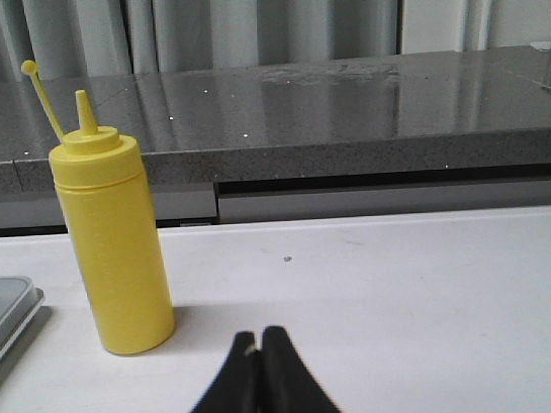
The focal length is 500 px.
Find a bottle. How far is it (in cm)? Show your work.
Position in the image: (97, 167)
Endpoints: (63, 212), (148, 188)
Apparent size = √((148 − 63)² + (212 − 188)²) = 88 px
Real size ≈ 6.0 cm
Distance = focal length × real size / apparent size = 500 × 6.0 / 88 = 34.1 cm
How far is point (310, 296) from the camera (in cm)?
45.7
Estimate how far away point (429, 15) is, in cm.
105.4
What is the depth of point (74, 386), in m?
0.375
